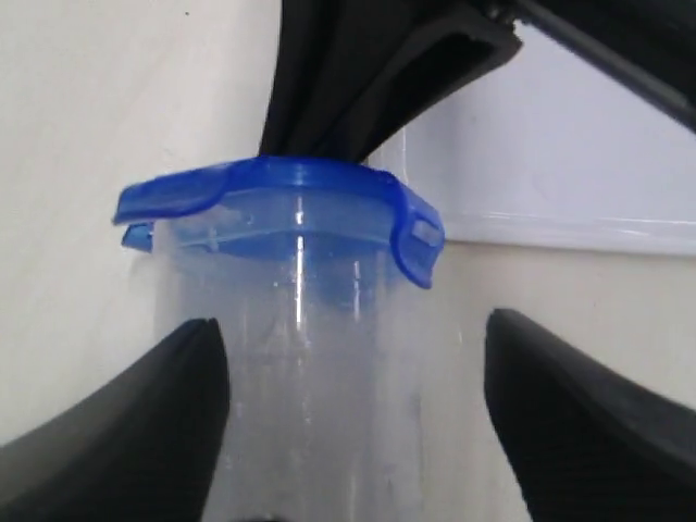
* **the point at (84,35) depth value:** 23 centimetres
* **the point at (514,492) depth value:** 20 centimetres
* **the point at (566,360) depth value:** 9 centimetres
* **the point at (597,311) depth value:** 22 centimetres
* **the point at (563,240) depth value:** 23 centimetres
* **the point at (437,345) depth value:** 21 centimetres
